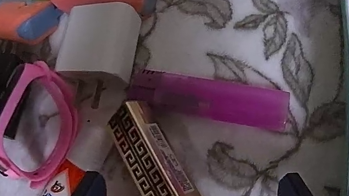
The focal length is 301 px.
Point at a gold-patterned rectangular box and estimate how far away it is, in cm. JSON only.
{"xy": [167, 182], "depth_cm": 12.6}
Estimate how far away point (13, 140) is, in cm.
17.4
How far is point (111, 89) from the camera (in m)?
0.170
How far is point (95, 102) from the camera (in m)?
0.169
